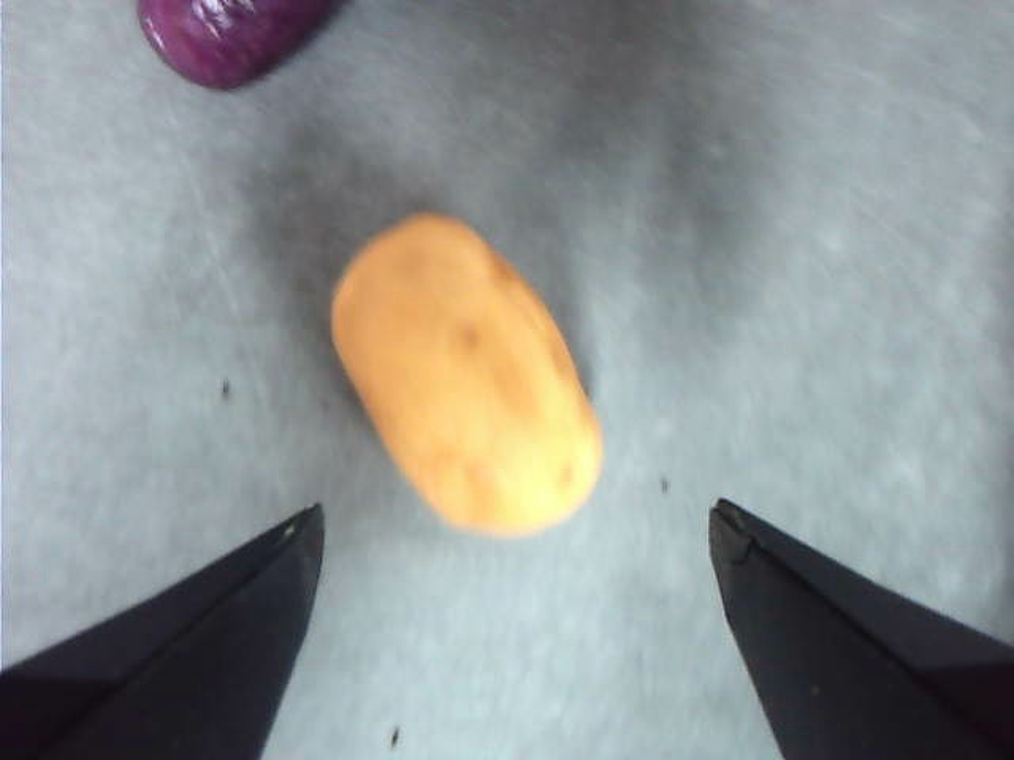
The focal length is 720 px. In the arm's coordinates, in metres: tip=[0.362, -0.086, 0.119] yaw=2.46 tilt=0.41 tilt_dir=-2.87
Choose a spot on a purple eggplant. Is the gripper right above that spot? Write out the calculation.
Purple eggplant: at (232, 32)
Going straight down, the gripper lands at: (467, 480)
Offset right in the picture ≈ -0.057 m
Offset up in the picture ≈ 0.117 m
Picture right, in the arm's axes = (cos(yaw), sin(yaw)) = (cos(2.46), sin(2.46)) = (-0.777, 0.630)
Picture up, in the arm's axes = (-sin(yaw), cos(yaw)) = (-0.630, -0.777)
Move = offset right * picture right + offset up * picture up = -0.057 * (-0.777, 0.630) + 0.117 * (-0.630, -0.777) = (-0.029, -0.127) m
Target = tip + move = (0.362, -0.086) + (-0.029, -0.127) = (0.333, -0.213) m
Distance to move = sqrt((-0.029)^2 + (-0.127)^2) = 0.130 m
Lined up (within 0.02 m)? 0.130 >= 0.02, so no
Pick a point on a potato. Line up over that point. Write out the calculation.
Potato: at (468, 377)
Going straight down, the gripper lands at: (467, 480)
Offset right in the picture ≈ 0.000 m
Offset up in the picture ≈ 0.027 m
Picture right, in the arm's axes = (cos(yaw), sin(yaw)) = (cos(2.46), sin(2.46)) = (-0.777, 0.630)
Picture up, in the arm's axes = (-sin(yaw), cos(yaw)) = (-0.630, -0.777)
Move = offset right * picture right + offset up * picture up = 0.000 * (-0.777, 0.630) + 0.027 * (-0.630, -0.777) = (-0.017, -0.021) m
Target = tip + move = (0.362, -0.086) + (-0.017, -0.021) = (0.345, -0.107) m
Distance to move = sqrt((-0.017)^2 + (-0.021)^2) = 0.027 m
Already lined up (within 0.02 m)? 0.027 >= 0.02, so no
